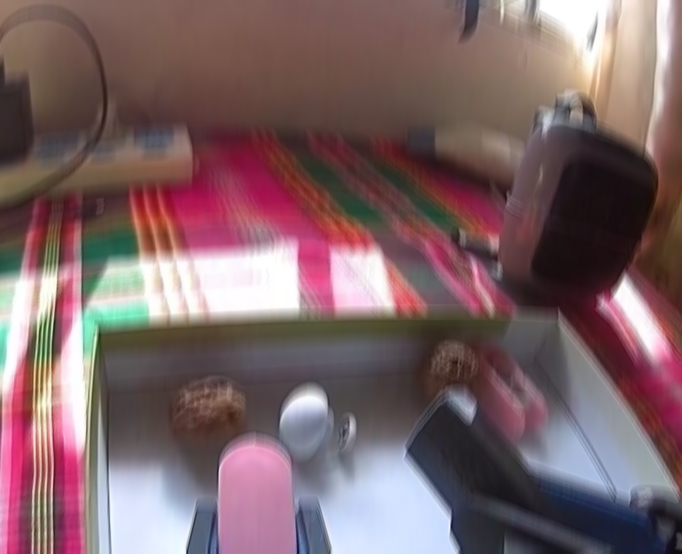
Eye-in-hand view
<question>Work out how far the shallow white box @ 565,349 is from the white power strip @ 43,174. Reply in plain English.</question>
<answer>That's roughly 373 mm.</answer>
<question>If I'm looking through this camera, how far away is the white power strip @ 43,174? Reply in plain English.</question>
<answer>319 mm, roughly.</answer>
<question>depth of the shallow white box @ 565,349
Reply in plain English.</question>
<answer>Approximately 252 mm.</answer>
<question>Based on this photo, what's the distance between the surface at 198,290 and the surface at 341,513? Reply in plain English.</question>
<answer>Around 146 mm, point to point.</answer>
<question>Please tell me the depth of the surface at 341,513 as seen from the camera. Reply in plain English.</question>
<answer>That's 167 mm.</answer>
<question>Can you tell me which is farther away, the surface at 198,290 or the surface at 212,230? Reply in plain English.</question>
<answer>the surface at 212,230</answer>
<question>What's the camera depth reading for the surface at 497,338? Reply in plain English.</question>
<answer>The depth is 252 mm.</answer>
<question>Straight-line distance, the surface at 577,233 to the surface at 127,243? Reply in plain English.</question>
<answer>roughly 298 mm</answer>
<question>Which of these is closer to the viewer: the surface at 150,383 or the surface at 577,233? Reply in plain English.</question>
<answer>The surface at 150,383, it seems.</answer>
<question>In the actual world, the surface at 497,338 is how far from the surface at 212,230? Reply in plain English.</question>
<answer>Around 188 mm.</answer>
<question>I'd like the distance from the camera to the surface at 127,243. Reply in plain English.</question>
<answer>284 mm from the camera.</answer>
